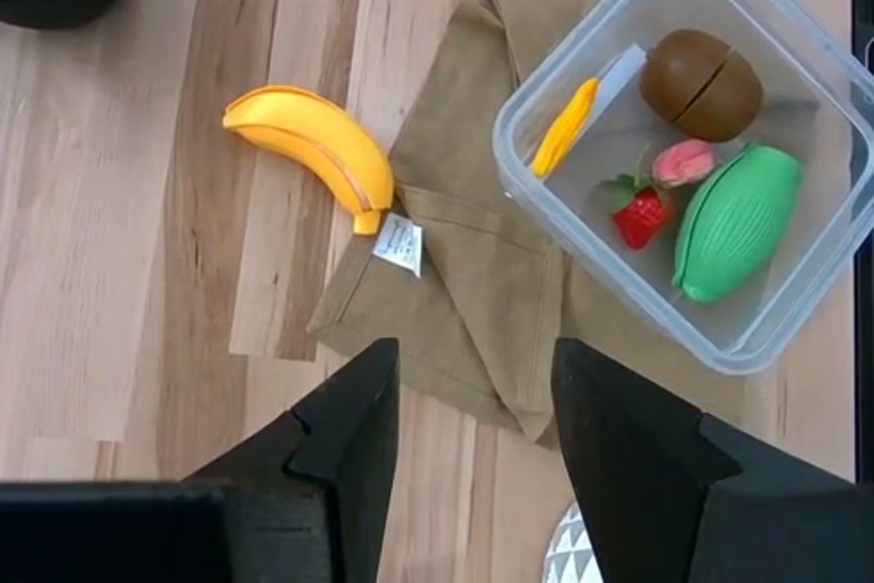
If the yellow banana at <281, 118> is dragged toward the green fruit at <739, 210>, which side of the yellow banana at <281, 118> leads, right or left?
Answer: Right.
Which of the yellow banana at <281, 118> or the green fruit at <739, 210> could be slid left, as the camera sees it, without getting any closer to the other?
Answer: The yellow banana.
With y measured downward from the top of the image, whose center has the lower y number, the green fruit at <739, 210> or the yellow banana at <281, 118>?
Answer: The yellow banana.
